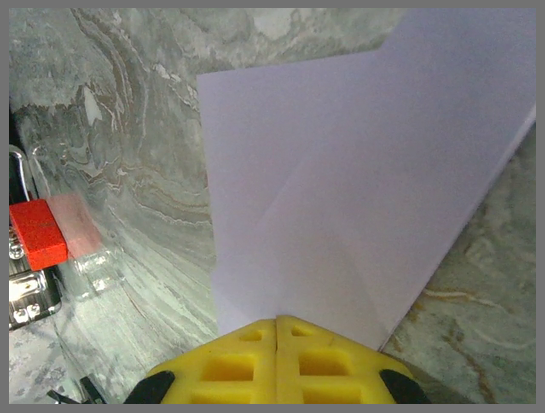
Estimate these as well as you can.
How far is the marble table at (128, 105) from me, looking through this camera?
Roughly 13.0cm

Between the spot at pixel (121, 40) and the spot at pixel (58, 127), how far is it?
Roughly 12.8cm

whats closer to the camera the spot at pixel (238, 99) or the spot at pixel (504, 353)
The spot at pixel (504, 353)

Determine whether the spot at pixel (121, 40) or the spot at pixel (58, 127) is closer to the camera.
The spot at pixel (121, 40)

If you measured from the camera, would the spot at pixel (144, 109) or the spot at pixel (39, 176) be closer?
The spot at pixel (144, 109)

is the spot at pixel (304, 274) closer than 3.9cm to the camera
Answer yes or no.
No

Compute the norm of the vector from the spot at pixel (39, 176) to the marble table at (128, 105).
Roughly 24.8cm

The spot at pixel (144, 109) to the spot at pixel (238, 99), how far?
Roughly 5.5cm

